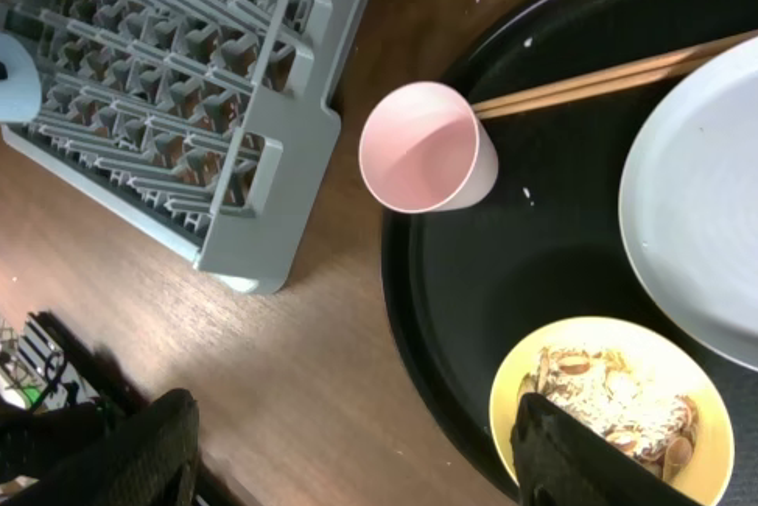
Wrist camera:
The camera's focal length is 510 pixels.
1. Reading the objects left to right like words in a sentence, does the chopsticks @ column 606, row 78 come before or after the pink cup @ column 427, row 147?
After
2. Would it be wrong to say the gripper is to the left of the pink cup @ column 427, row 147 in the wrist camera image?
No
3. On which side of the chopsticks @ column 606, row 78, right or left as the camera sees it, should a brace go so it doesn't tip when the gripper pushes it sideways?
Right
